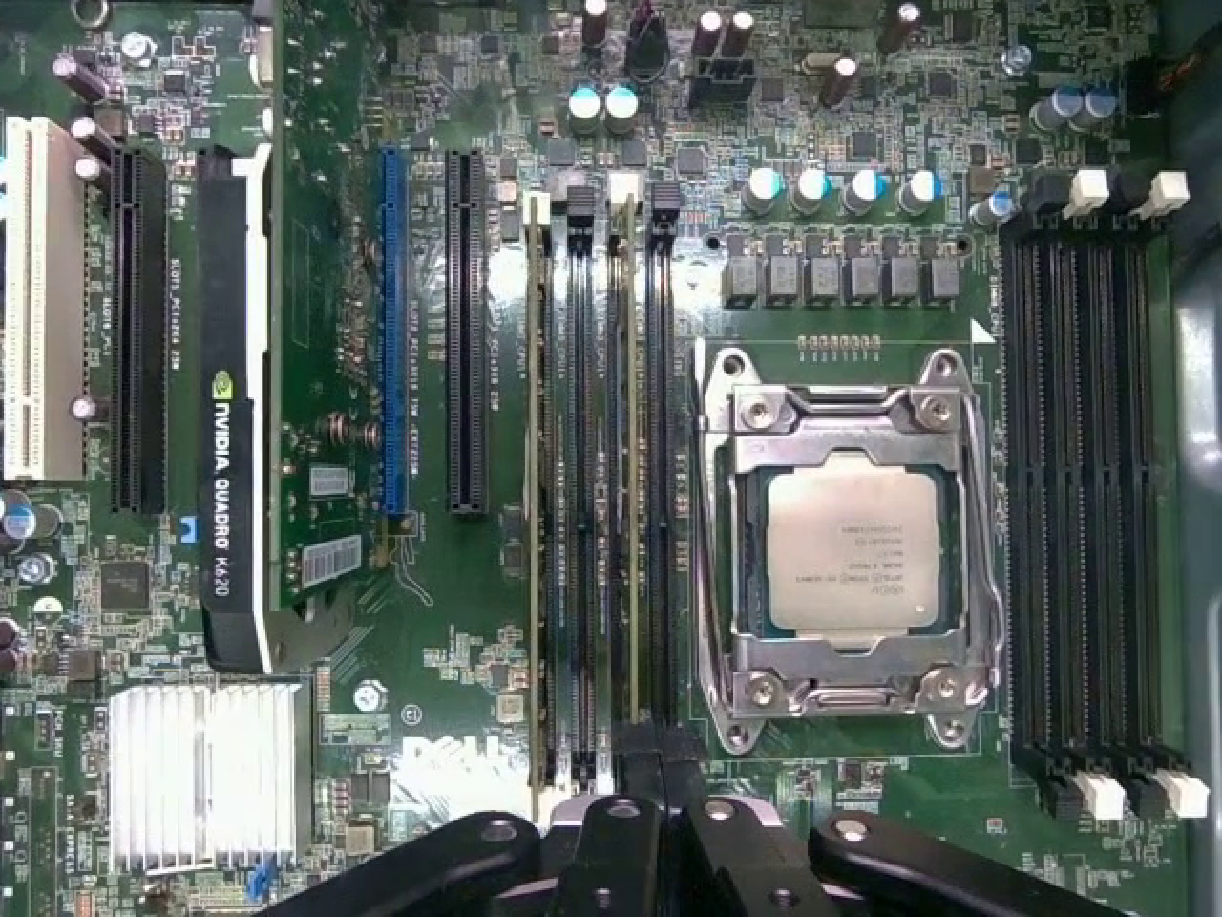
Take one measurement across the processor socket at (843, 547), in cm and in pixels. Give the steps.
Real size ≈ 7.7 cm
Edges: (694, 547), (990, 547)
Size in the image = 990 − 694 = 296 px
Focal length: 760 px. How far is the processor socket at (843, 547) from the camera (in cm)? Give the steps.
Distance from the camera = focal length × real size / size in the image = 760 × 7.7 / 296 = 19.8 cm
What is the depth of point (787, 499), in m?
0.188
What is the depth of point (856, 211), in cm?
19.6
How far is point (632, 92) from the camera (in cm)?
19.6
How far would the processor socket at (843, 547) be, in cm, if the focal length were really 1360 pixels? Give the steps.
Distance from the camera = focal length × real size / size in the image = 1360 × 7.7 / 296 = 35.4 cm
